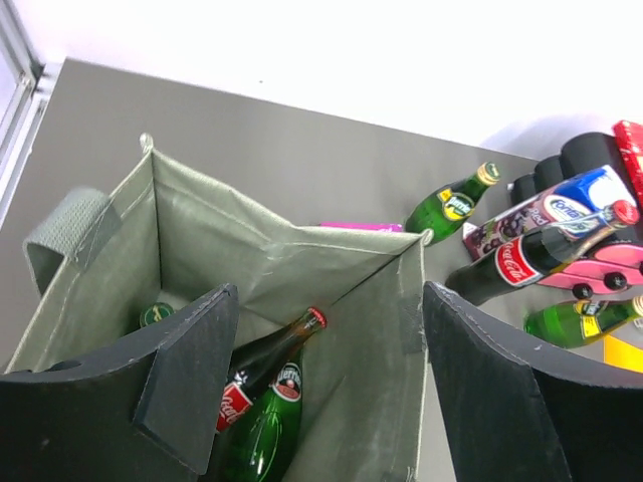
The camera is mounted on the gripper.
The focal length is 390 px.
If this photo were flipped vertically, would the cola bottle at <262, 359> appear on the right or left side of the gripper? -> Left.
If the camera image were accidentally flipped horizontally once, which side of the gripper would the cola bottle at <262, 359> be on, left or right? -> Right.
